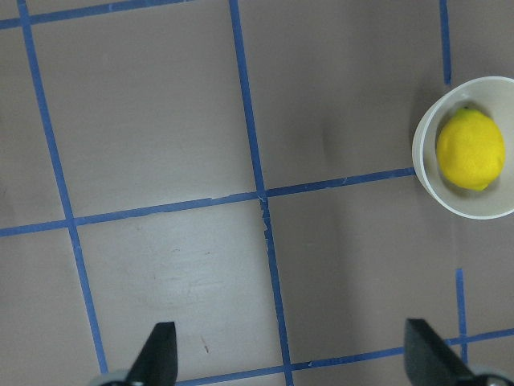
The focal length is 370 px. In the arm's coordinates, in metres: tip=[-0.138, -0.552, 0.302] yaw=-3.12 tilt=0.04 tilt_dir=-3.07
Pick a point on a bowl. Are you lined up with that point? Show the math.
Bowl: pixel (490, 94)
Where the gripper would land: (261, 213)
Offset right in the image ≈ 0.257 m
Offset up in the image ≈ 0.134 m
Image right, in the arm's axes = (cos(yaw), sin(yaw)) = (cos(-3.12), sin(-3.12)) = (-1.000, -0.022)
Image up, in the arm's axes = (-sin(yaw), cos(yaw)) = (0.022, -1.000)
Move = offset right × image right + offset up × image up = 0.257 × (-1.000, -0.022) + 0.134 × (0.022, -1.000) = (-0.254, -0.140) m
Goal = tip + move = (-0.138, -0.552) + (-0.254, -0.140) = (-0.392, -0.692) m
Distance to move = √((-0.254)² + (-0.140)²) = 0.290 m
Lined up (within 0.02 m)? 0.290 ≥ 0.02, so no
